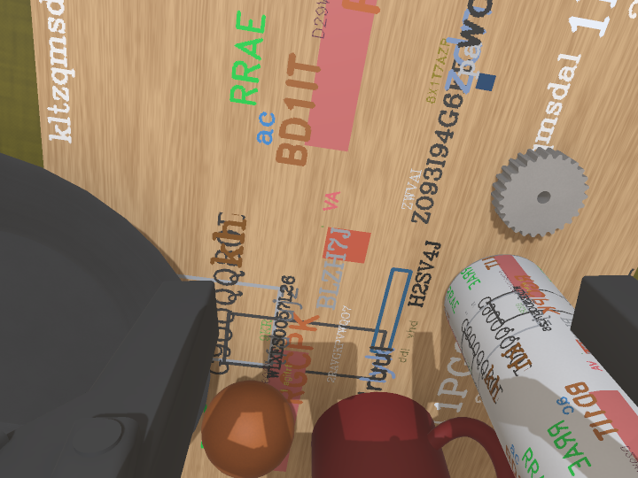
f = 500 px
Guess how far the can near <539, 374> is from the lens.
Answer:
Approximately 176 mm
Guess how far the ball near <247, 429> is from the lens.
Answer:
Approximately 242 mm
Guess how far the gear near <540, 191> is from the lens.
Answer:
Approximately 224 mm
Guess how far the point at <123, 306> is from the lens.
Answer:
Approximately 251 mm
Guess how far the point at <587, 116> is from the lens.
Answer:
Approximately 221 mm
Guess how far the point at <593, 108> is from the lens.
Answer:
Approximately 220 mm
